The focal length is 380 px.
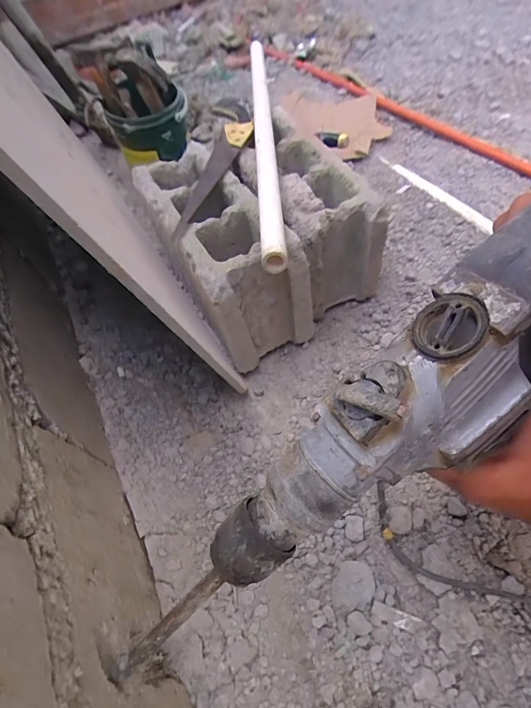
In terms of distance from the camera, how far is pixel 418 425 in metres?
0.228

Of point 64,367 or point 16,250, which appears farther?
point 16,250

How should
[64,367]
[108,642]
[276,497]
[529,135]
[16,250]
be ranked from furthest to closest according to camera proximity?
[529,135], [16,250], [64,367], [108,642], [276,497]

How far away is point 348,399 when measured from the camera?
22.5 cm

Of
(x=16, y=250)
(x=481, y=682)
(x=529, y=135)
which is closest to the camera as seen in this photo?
(x=481, y=682)

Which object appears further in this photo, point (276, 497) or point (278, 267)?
point (278, 267)

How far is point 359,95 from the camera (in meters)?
1.178

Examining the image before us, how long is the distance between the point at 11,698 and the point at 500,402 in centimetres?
34.2

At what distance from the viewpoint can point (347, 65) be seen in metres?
1.394

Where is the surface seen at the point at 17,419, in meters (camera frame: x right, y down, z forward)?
(-0.243, 0.068, 0.381)

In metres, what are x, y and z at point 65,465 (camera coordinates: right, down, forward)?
(-0.218, 0.126, 0.417)

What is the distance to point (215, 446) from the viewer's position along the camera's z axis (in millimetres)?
580

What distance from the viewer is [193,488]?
1.754ft

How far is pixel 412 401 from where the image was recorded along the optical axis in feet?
0.745

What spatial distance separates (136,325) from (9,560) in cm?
52.4

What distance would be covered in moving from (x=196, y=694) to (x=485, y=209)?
0.990 m

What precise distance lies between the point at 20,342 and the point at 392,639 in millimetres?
578

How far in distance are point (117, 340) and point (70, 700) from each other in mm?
573

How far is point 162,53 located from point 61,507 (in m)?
1.832

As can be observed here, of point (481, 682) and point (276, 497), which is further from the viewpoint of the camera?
point (481, 682)

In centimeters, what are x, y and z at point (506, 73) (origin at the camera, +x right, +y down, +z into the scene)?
(75.0, -85.1, 120.2)

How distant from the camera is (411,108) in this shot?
1.163 m

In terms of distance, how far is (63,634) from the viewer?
267 millimetres
